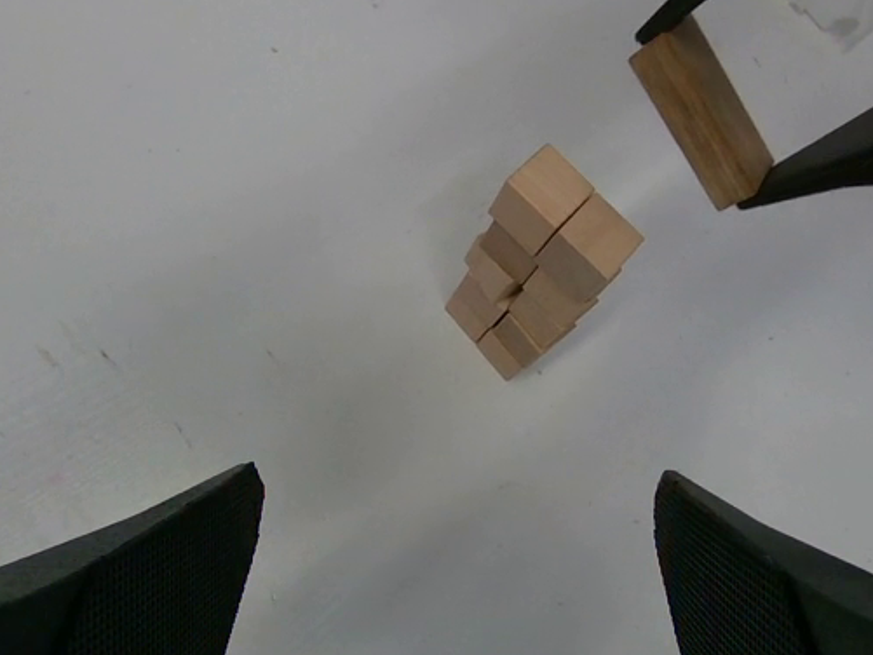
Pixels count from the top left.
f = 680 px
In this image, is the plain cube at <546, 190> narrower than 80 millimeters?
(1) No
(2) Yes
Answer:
2
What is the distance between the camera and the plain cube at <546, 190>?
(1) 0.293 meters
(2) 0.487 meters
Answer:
1
